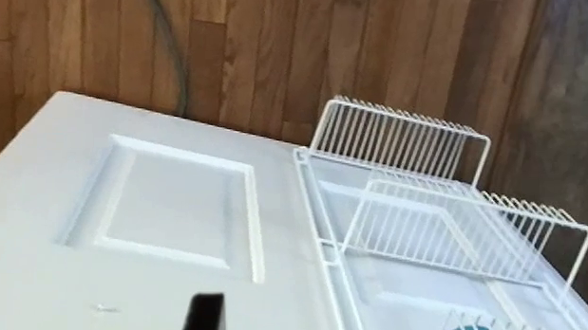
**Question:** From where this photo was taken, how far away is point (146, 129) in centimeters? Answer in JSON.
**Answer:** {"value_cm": 111.6}

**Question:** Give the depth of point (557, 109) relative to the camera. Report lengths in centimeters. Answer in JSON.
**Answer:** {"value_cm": 127.5}

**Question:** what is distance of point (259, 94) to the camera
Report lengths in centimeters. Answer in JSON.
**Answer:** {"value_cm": 123.7}

